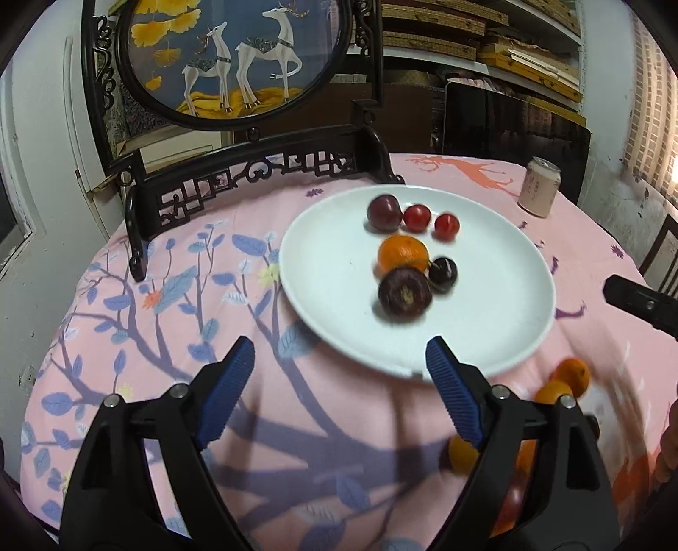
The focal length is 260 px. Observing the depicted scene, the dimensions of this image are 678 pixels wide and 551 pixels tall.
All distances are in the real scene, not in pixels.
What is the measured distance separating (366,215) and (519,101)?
1.126 meters

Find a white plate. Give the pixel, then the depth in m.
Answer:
(331, 263), 0.241 m

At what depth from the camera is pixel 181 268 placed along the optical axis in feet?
0.823

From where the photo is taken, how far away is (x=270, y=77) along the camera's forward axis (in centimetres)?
25.3

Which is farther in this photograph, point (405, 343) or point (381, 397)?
point (405, 343)

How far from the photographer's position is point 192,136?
861 mm

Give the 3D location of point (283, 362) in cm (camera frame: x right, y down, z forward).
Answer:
(-3.9, 6.6, 17.2)

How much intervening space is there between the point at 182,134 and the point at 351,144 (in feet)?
3.013

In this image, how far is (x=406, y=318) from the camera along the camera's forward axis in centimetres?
18.1

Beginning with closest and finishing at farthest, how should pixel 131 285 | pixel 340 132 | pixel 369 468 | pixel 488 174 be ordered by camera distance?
1. pixel 369 468
2. pixel 131 285
3. pixel 340 132
4. pixel 488 174

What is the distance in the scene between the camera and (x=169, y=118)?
8.44 inches

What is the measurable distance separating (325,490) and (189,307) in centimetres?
18.8

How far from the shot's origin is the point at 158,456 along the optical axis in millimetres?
109

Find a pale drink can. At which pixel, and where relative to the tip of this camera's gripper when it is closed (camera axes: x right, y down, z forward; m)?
(540,186), offset (0.319, -0.164, 0.174)

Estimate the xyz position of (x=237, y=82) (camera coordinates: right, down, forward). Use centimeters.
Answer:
(-12.2, -22.3, 23.6)

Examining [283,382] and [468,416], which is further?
[283,382]

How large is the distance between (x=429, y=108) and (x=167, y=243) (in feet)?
3.507

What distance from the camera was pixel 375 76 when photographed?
12.22 inches

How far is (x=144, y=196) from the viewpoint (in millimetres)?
255
